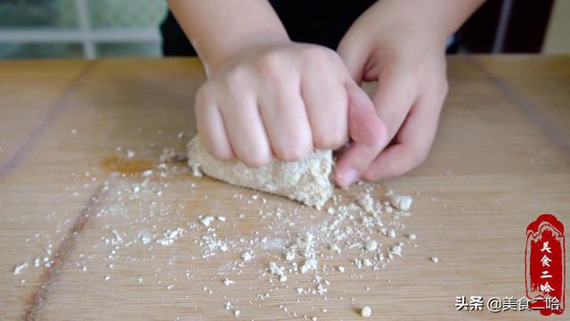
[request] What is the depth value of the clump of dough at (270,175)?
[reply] 0.448 meters
